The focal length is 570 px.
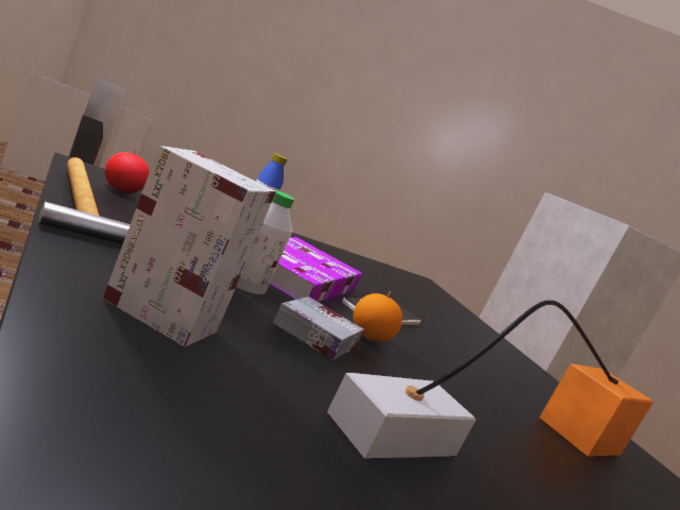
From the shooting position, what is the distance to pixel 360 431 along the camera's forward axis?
0.497 metres

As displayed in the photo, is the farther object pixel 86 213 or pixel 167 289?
pixel 86 213

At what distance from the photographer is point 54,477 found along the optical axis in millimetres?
327

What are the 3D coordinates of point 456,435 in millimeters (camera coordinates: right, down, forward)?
(113, 174, 549)

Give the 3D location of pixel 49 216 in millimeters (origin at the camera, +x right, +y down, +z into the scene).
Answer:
(-337, -45, 659)

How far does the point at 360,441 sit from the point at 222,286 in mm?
196

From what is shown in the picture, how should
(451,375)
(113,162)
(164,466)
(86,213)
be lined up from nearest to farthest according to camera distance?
(164,466), (451,375), (86,213), (113,162)

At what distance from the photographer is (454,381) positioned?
2.540ft

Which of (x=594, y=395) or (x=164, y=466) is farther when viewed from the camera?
(x=594, y=395)

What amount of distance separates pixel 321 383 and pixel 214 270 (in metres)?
0.170

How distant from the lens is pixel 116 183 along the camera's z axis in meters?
0.916

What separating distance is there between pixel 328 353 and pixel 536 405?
0.362 metres

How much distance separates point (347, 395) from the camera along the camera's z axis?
20.43 inches

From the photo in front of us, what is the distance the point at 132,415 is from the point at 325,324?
0.990 feet

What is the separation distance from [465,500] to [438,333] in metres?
0.485

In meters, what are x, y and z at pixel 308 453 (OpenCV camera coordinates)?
(-0.026, 0.161, 0.462)

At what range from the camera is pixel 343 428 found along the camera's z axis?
0.514 meters

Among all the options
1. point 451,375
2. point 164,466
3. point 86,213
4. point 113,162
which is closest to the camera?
point 164,466

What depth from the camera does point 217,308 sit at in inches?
22.32

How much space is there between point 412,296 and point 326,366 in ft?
1.738

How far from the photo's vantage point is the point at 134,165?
3.007 feet

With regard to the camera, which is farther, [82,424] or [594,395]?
[594,395]

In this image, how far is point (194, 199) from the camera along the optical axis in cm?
51.9
